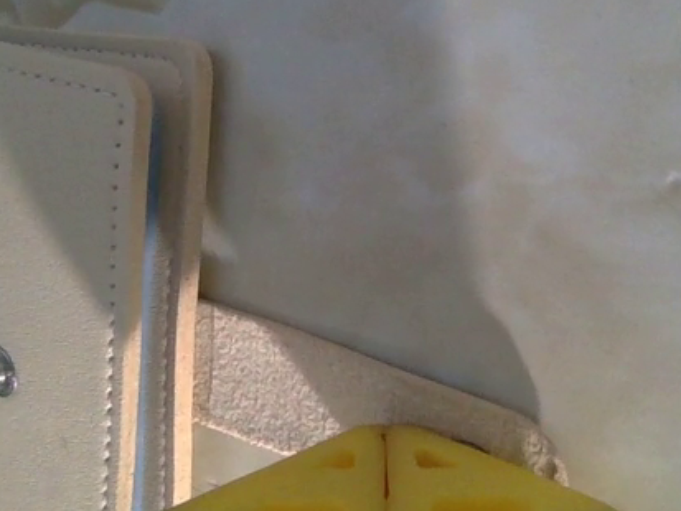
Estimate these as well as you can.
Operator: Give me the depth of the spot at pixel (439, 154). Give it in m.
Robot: about 0.083 meters
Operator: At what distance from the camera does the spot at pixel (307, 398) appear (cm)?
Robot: about 10.3 centimeters
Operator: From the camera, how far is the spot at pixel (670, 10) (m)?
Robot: about 0.066 meters
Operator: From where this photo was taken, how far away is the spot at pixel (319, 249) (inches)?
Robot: about 3.8 inches
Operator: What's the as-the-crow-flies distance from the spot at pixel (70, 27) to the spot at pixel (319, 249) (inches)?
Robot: about 2.4 inches
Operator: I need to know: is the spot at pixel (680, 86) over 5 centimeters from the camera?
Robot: yes
